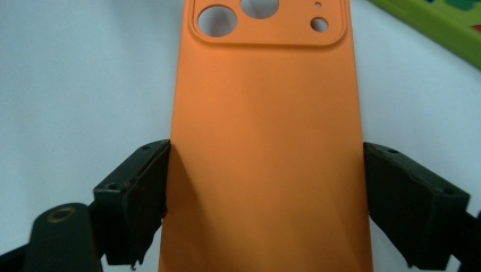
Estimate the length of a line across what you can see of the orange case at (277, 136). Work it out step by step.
Real size: about 6.5 cm
Endpoints: (171, 136), (361, 136)
Size in the image = 361 - 171 = 190 px
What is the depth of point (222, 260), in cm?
7.4
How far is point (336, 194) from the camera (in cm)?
7.9
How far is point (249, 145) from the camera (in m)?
0.083
